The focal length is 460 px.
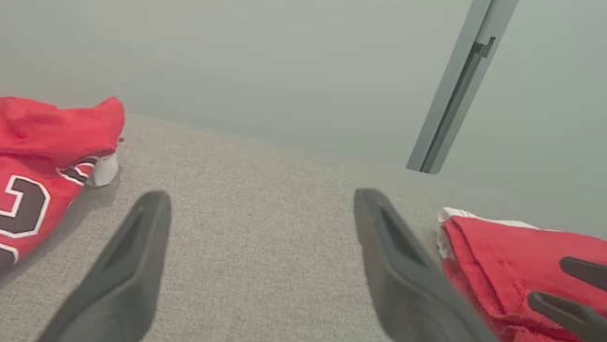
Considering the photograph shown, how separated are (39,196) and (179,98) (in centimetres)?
53.0

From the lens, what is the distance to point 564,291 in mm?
295

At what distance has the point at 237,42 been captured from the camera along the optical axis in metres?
0.74

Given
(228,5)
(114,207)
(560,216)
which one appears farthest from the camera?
(228,5)

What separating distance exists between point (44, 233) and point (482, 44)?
733 millimetres

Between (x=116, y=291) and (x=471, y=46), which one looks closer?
(x=116, y=291)

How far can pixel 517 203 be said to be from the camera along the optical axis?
0.52 metres

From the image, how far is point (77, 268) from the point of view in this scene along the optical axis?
0.869ft

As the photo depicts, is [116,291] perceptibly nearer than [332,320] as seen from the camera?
Yes

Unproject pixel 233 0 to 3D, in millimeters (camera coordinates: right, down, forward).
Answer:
(-107, -262, 705)

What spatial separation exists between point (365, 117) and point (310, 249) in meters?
0.52

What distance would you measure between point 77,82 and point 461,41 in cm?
63.4

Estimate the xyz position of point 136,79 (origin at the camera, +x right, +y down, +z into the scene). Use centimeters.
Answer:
(-27.5, -15.1, 74.9)

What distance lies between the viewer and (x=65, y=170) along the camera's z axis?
0.936 feet

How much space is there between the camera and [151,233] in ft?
0.28

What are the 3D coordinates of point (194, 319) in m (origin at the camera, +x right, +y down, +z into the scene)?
(-0.061, 0.083, 0.254)

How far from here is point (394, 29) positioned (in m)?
0.75

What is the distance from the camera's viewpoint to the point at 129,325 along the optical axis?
7.5cm

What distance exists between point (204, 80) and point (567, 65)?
2.007ft

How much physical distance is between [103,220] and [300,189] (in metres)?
0.17

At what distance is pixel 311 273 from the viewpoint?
30.9cm

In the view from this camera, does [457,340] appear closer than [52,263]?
Yes

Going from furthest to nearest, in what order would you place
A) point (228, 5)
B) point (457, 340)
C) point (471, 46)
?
point (471, 46)
point (228, 5)
point (457, 340)
